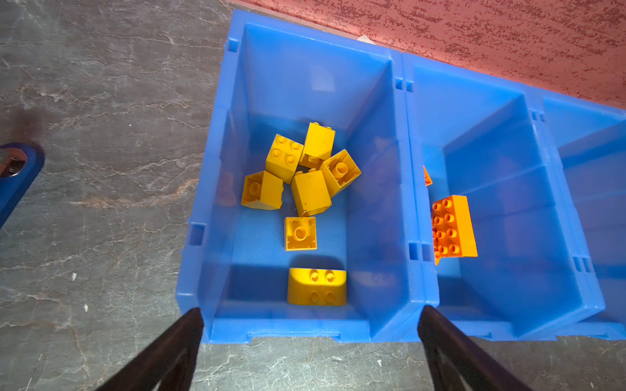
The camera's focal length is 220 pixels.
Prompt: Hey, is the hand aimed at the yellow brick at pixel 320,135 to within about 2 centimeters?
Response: No.

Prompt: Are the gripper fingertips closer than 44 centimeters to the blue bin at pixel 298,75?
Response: Yes.

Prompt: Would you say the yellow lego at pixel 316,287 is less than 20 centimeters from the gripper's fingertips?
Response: Yes.

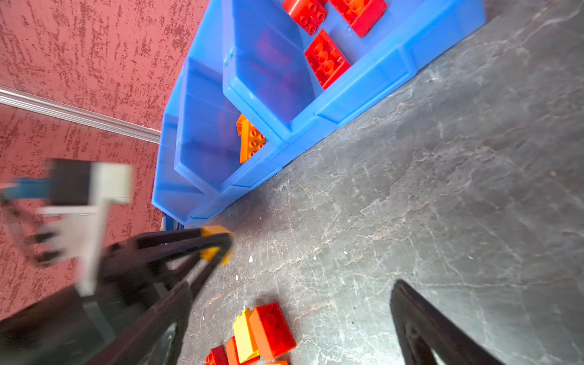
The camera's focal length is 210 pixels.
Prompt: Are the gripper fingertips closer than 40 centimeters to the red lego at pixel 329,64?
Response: Yes.

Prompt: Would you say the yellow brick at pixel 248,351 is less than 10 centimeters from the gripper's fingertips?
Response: No.

